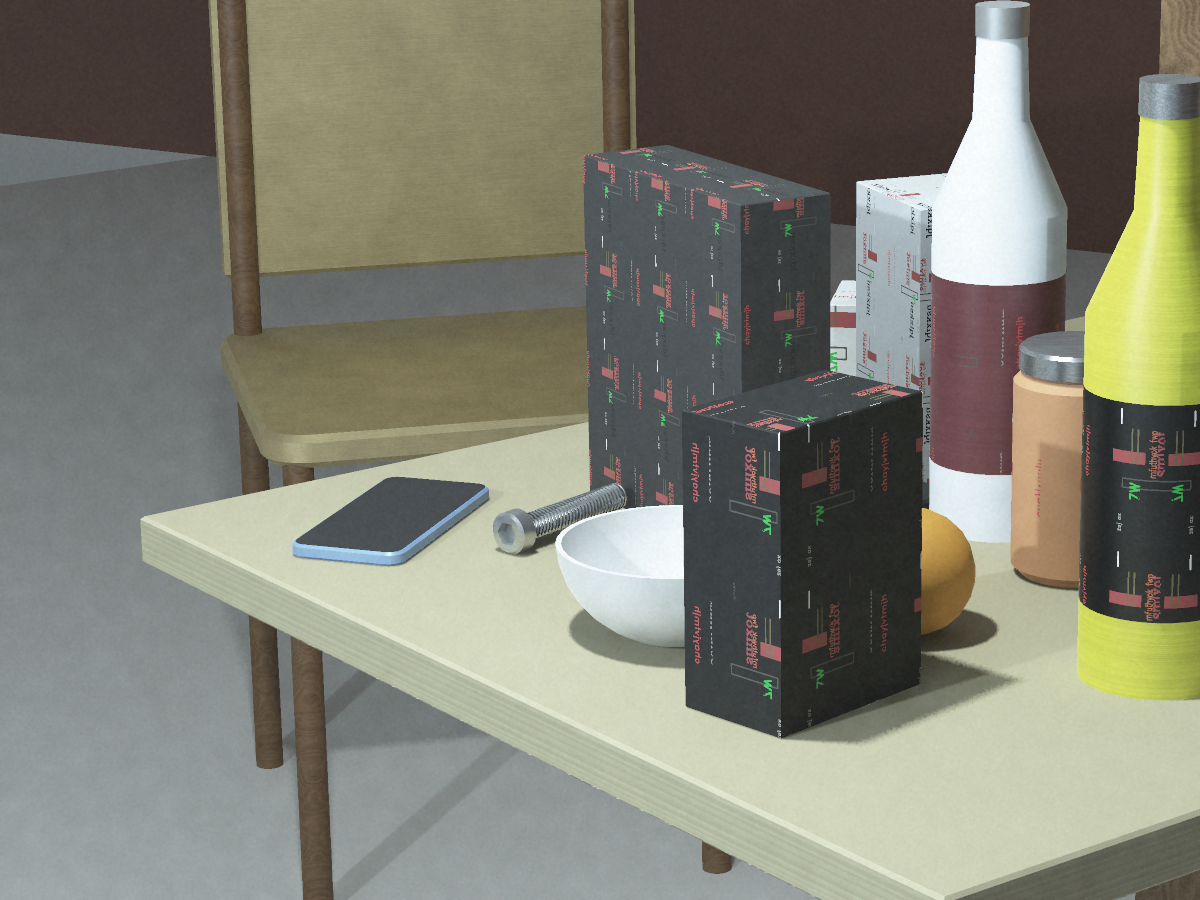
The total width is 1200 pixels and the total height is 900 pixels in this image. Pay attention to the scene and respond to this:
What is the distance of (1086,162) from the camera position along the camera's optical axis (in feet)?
18.172

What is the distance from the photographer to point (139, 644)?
368.0 cm

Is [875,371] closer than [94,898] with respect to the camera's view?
Yes

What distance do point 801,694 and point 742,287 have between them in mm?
292

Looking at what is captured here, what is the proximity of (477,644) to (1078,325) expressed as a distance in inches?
30.88

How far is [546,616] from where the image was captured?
1710 millimetres

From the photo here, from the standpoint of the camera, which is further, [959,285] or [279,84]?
[279,84]

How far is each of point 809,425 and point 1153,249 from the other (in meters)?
0.188

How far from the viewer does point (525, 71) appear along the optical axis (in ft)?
10.418

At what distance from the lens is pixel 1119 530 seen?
5.100 feet

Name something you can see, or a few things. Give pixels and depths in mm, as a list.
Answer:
- bottle (990,280): 1778 mm
- bolt (553,517): 1830 mm

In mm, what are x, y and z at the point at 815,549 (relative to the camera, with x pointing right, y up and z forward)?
(103, -47, 1521)

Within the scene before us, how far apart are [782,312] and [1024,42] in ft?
0.663

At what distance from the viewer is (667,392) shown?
1.829 meters

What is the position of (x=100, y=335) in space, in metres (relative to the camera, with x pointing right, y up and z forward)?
(-0.801, 0.184, 5.123)

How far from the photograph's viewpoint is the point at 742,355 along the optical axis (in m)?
1.750

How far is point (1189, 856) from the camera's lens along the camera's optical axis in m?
1.436

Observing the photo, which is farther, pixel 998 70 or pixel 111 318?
pixel 111 318
